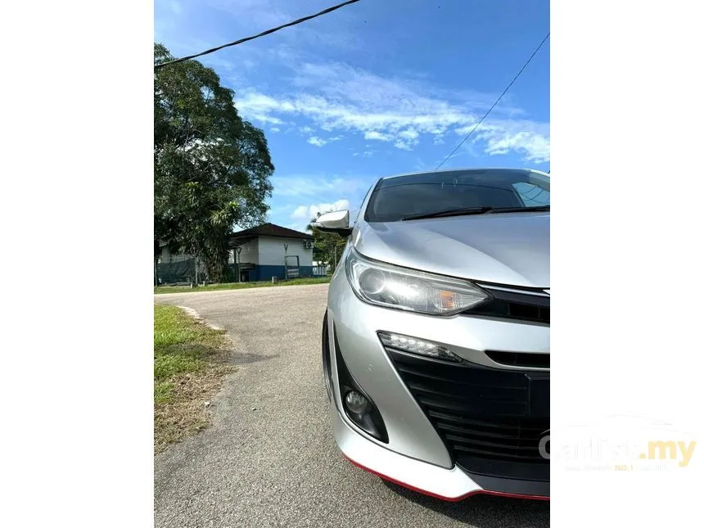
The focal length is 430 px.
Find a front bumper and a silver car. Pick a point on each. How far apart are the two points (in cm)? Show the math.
Front bumper: at (409, 408), depth ≈ 157.0 cm
Silver car: at (444, 333), depth ≈ 154.9 cm
Gap across the image ≈ 30.3 cm
Depth gap = 157.0 − 154.9 = 2.1 cm
Distance = √(gap across the image² + depth gap²) = √(30.3² + 2.1²) = 30.4 cm
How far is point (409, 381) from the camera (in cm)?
157.3
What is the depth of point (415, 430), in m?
1.574
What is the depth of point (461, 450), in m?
1.557
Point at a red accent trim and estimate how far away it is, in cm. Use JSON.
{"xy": [440, 496], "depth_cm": 151.3}
